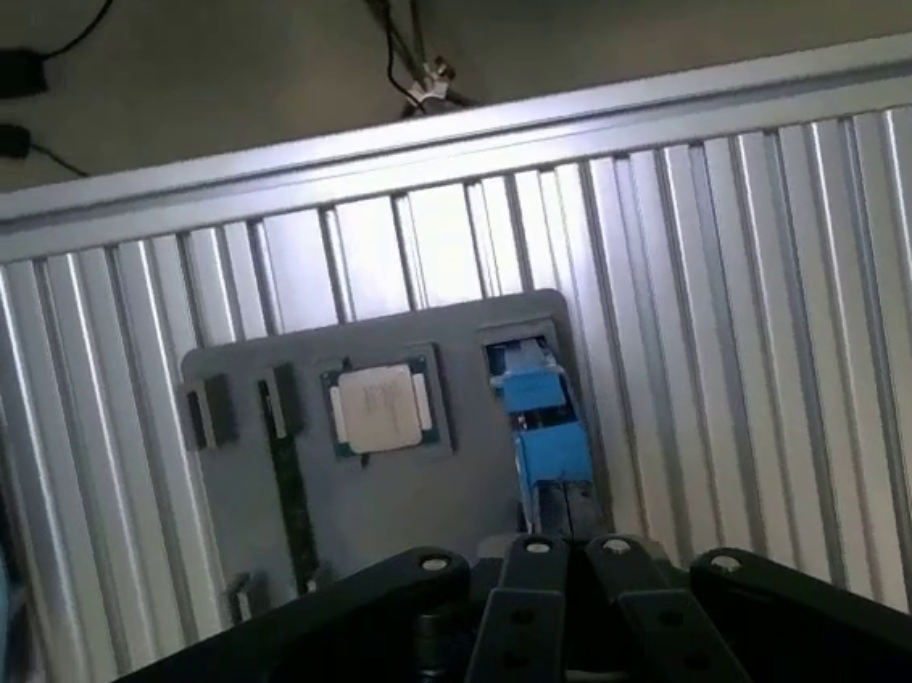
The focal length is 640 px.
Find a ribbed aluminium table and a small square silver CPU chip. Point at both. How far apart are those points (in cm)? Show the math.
Ribbed aluminium table: at (774, 329), depth ≈ 33.6 cm
Small square silver CPU chip: at (382, 405), depth ≈ 31.7 cm
Gap in the image plane ≈ 20.7 cm
Depth gap = 33.6 − 31.7 = 1.9 cm
Straight-line distance = √(gap in the image plane² + depth gap²) = √(20.7² + 1.9²) = 20.8 cm
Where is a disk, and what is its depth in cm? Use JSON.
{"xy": [542, 422], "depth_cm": 18.2}
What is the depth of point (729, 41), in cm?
114.1
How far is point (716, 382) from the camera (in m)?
0.337
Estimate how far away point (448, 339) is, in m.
0.331
